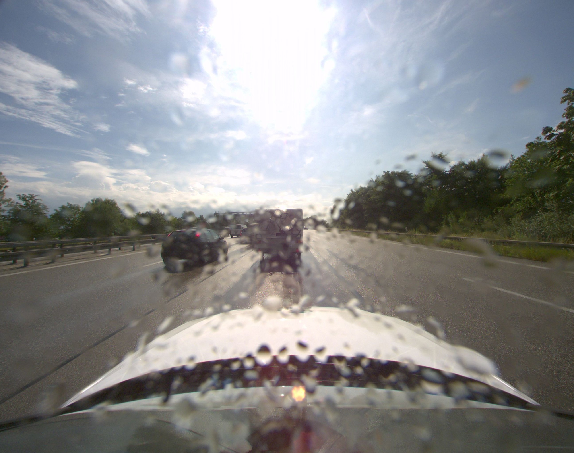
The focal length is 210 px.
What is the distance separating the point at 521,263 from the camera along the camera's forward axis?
814 cm

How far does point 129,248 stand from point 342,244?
56.6 feet

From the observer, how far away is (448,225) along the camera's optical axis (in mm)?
19504

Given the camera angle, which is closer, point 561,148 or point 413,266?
point 413,266

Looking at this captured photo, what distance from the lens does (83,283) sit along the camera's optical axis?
599 centimetres

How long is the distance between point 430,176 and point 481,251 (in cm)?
1662

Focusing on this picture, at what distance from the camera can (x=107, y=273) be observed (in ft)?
24.0

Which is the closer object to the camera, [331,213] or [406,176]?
[406,176]

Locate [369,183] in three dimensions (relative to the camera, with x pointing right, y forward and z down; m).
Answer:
(13.17, 36.01, -6.83)

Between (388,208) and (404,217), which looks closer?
(404,217)

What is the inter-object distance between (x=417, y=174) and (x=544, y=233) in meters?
17.3

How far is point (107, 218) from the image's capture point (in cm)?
4125

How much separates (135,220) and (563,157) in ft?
236

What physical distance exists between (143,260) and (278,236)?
6.53 meters

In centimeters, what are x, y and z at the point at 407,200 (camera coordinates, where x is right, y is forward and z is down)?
(1509, 2792, -321)

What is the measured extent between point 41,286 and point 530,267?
49.9 ft

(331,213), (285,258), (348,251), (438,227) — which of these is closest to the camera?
(285,258)

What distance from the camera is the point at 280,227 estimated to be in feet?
29.5

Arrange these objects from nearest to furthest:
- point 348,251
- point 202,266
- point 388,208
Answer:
point 202,266, point 348,251, point 388,208

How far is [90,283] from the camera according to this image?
6043 millimetres

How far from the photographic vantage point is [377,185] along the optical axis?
110 feet

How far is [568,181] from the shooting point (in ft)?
37.3

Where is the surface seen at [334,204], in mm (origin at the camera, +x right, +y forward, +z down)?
(14854, 72784, -6936)
